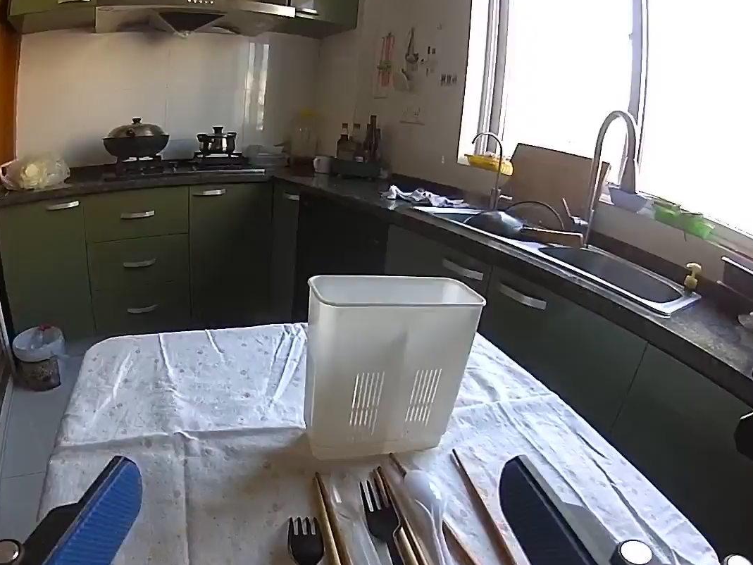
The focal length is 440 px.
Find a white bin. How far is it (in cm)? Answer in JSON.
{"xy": [387, 342], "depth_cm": 33.9}
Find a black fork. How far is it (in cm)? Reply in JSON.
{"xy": [384, 523], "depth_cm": 31.9}
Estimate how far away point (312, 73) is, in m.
2.252
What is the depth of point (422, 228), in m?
1.096
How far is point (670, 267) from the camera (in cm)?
92.0
